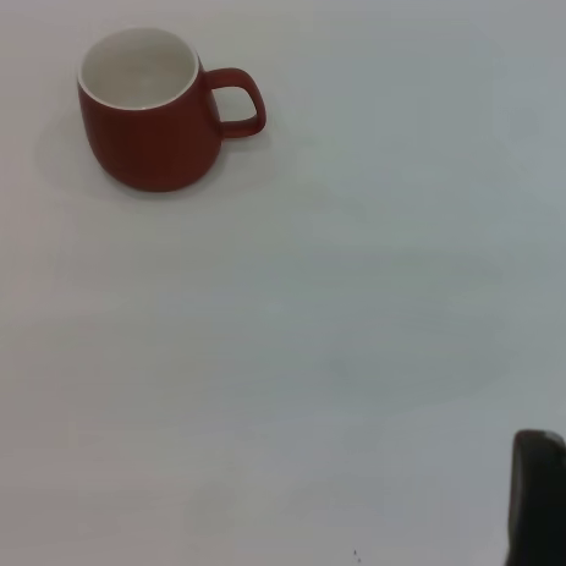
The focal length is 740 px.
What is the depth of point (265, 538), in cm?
44.0
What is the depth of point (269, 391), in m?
0.486
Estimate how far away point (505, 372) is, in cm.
50.6
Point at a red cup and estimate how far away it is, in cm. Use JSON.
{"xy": [155, 131], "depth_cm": 48.7}
